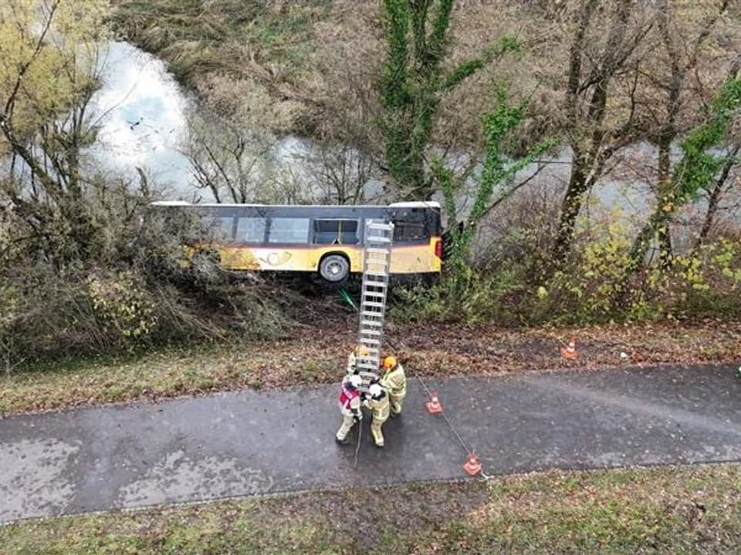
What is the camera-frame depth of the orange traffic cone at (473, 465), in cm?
935.9
